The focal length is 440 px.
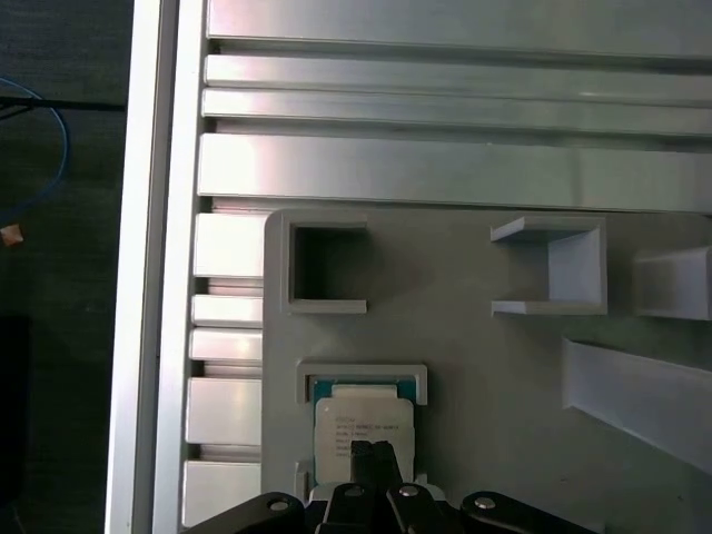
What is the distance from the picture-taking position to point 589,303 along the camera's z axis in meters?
0.17

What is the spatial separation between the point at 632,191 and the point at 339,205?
14.5 centimetres

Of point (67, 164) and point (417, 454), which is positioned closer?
point (417, 454)

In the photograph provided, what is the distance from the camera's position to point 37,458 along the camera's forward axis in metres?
1.04

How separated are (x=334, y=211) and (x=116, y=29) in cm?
120.1

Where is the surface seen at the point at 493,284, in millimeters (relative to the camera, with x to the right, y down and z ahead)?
(65, 6, 208)

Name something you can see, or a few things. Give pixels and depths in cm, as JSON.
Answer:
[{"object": "cpu", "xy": [358, 417], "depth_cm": 18.8}]

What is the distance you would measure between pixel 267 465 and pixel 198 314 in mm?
78

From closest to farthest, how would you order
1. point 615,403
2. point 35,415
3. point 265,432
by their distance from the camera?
point 615,403, point 265,432, point 35,415

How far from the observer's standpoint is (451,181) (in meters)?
0.21

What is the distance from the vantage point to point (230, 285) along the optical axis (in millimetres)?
216

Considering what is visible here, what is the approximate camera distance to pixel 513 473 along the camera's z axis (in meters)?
0.20

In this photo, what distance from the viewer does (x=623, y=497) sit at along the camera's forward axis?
0.20 meters

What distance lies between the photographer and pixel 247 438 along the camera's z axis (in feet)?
0.69

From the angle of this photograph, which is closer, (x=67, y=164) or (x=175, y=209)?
(x=175, y=209)

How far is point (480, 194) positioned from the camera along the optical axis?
215 millimetres

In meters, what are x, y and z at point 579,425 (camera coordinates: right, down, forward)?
(0.105, 0.072, 0.206)

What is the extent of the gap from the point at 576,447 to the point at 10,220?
1.30 m
